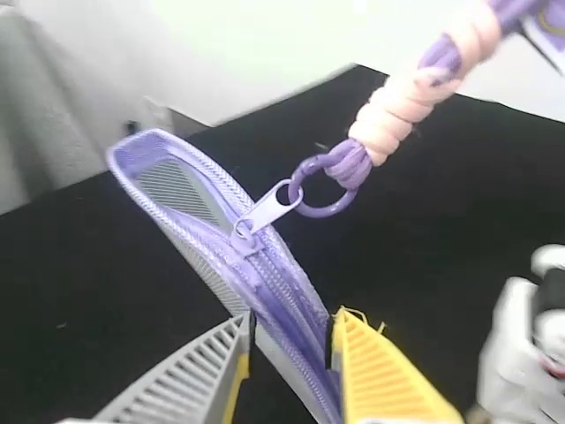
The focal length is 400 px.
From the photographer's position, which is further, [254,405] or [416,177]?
[416,177]

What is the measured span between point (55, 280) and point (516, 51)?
0.728 meters

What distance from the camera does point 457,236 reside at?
1.373 ft

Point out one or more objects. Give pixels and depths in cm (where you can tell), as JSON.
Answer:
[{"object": "pouch", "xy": [177, 199], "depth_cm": 17.3}, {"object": "ring", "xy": [321, 190]}, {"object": "slider", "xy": [265, 212]}]

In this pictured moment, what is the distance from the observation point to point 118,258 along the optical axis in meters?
0.420

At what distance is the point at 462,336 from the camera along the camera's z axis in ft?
1.101

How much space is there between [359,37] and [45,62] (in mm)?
597

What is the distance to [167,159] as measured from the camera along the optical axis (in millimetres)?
176

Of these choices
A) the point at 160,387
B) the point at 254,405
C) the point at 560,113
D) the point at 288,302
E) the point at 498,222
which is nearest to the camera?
the point at 160,387

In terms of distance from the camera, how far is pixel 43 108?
2.233 ft

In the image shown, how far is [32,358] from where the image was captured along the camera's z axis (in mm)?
341

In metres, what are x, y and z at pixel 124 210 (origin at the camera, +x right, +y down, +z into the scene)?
(-0.175, 0.002, 0.476)

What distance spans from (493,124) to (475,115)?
0.032 m

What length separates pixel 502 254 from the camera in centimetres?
40.0

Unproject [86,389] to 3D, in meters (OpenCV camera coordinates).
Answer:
(-0.146, 0.142, 0.316)

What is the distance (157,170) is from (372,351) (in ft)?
0.387

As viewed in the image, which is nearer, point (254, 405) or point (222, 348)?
point (222, 348)

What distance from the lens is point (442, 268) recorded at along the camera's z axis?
387 mm
